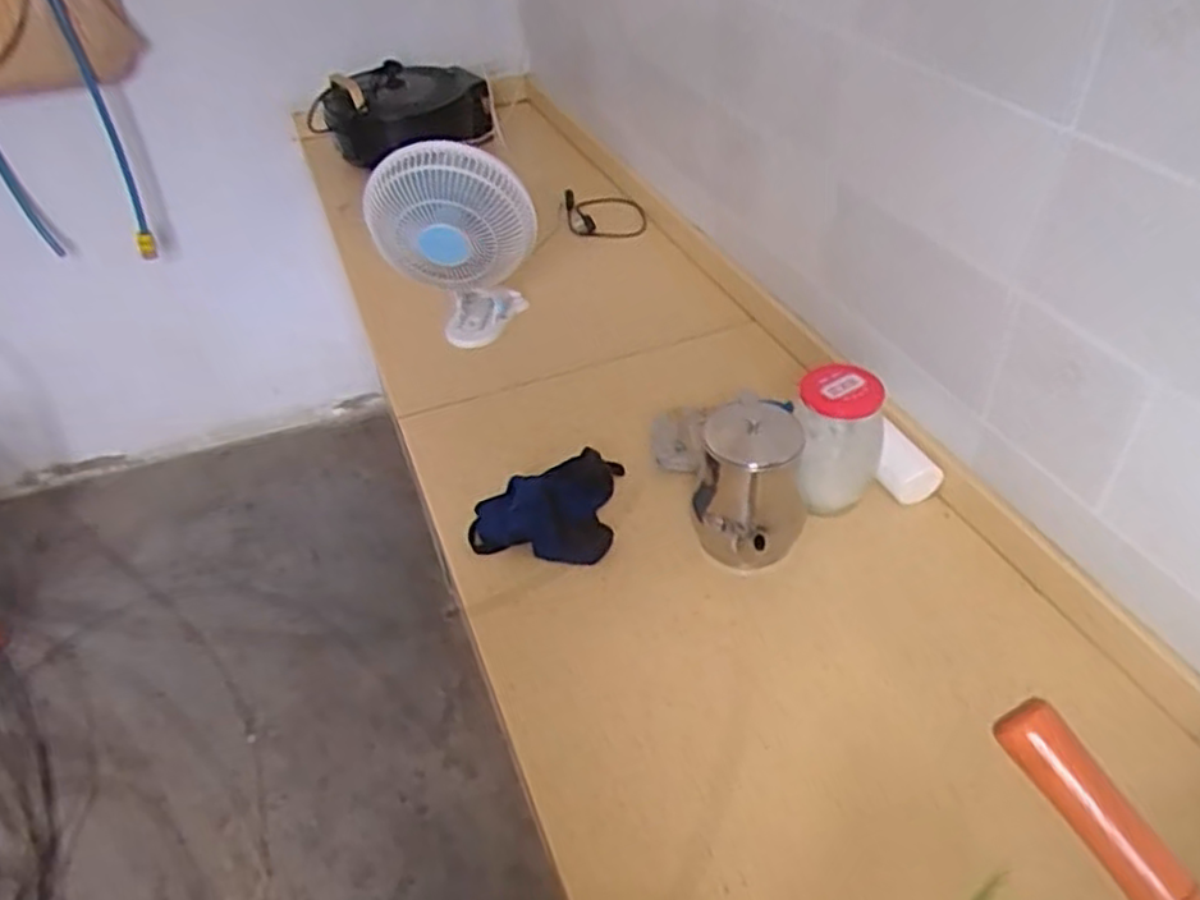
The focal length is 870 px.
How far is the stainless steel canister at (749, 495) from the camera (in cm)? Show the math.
Edge pixels: (749, 399), (749, 570)
Actual span ≈ 18.0 cm
Apparent span = 570 - 399 = 171 px
Distance from the camera = focal length * actual span / apparent span = 870 * 18.0 / 171 = 91.6 cm
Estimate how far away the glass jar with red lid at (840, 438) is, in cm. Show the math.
Edge pixels: (840, 362), (840, 512)
Actual span ≈ 16.7 cm
Apparent span = 512 - 362 = 150 px
Distance from the camera = focal length * actual span / apparent span = 870 * 16.7 / 150 = 96.9 cm
